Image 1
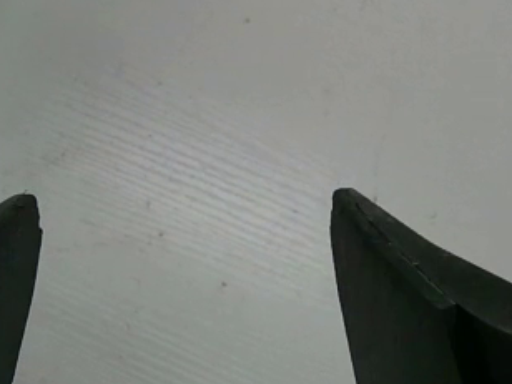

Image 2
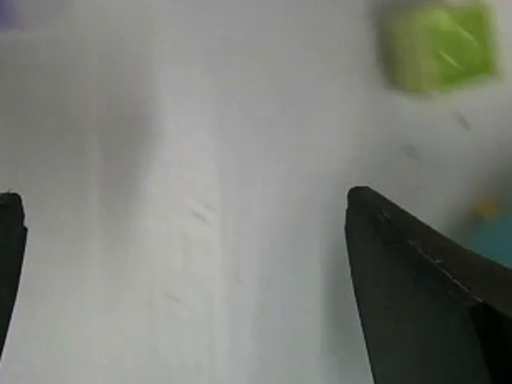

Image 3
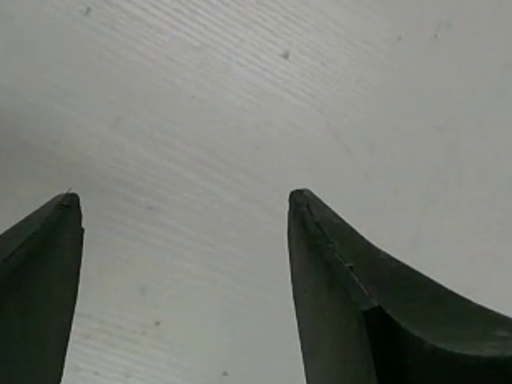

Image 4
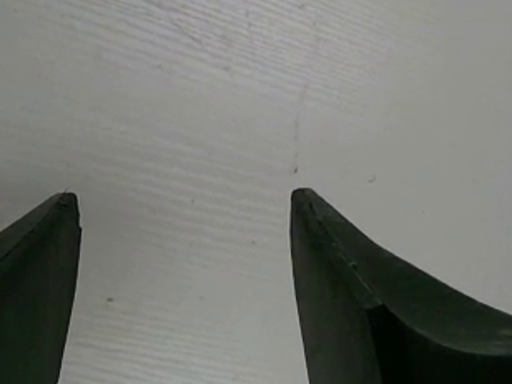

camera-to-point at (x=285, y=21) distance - 284 mm
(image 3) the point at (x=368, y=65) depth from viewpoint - 299 mm
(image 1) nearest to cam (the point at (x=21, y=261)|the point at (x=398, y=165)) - the point at (x=21, y=261)
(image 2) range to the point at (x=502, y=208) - 258 mm
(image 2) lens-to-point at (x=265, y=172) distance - 242 mm
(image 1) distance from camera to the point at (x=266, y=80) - 368 mm
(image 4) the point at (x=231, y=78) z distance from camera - 283 mm
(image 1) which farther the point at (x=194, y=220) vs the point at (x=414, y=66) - the point at (x=414, y=66)
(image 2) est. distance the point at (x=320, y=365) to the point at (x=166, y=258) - 77 mm
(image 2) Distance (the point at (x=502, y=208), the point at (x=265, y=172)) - 93 mm
